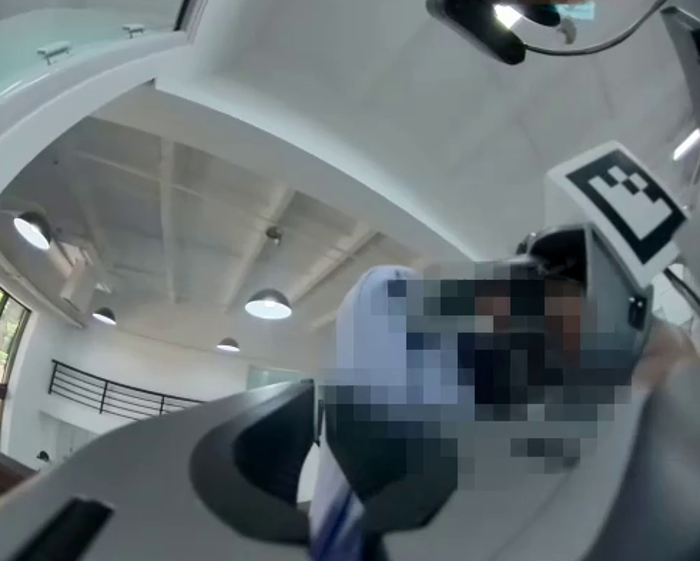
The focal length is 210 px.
Pixel <358, 186> is at a depth of 1.0 metres.
From where the picture was taken, pixel <188, 341> is about 5.0 metres away.
The range from the camera to pixel <198, 326> is 5.3 metres.
Measured in 3D, the distance from pixel <188, 341> to pixel <358, 186> is 6.4 metres.
Relative to the camera, pixel <200, 393> sits at a depth of 4.7 metres.
The estimated depth of pixel <434, 163> from the camera is 2.6 metres.
Along the camera's viewing axis, pixel <292, 340> is 7.3 metres out.
